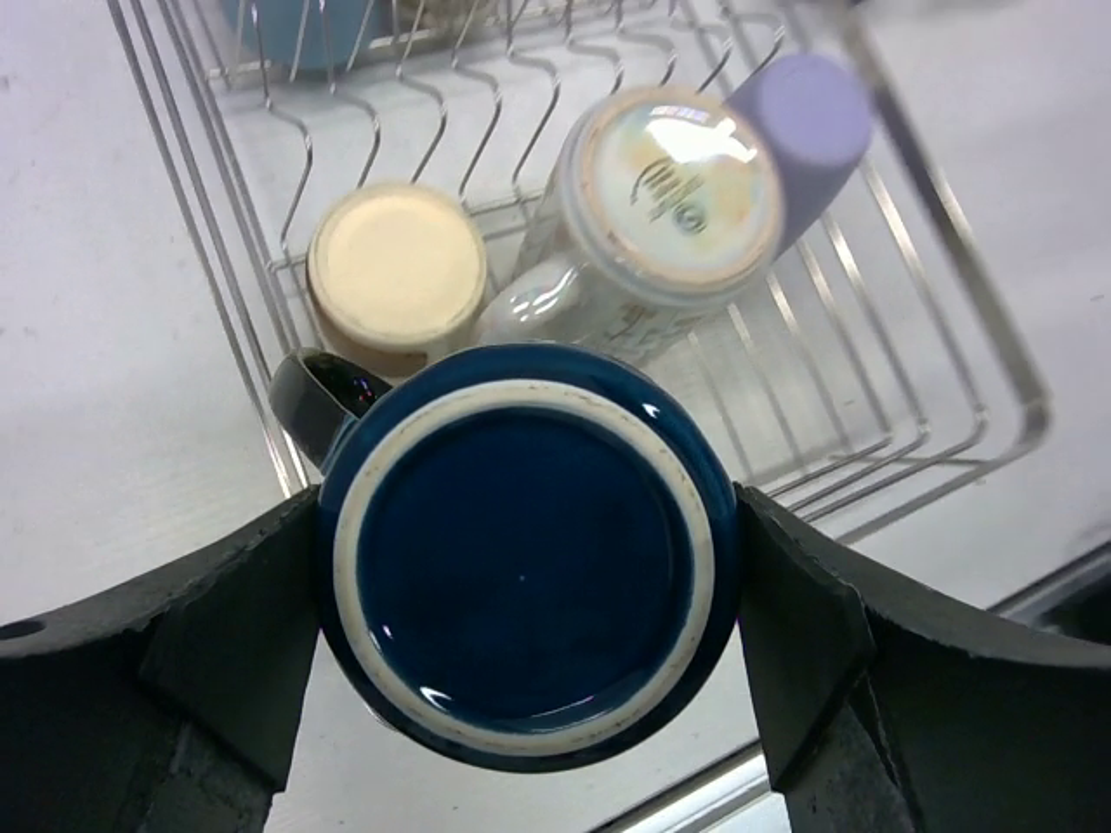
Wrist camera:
If a portrait-mode effect kept the foreground crisp and blurred the background, which of the dark blue cup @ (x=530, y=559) or the white mug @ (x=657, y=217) would end up blurrier?
Answer: the white mug
If a robot cleared objects in order of distance from the camera, nearest first, would the white mug be cleared before the dark blue cup?
Answer: no
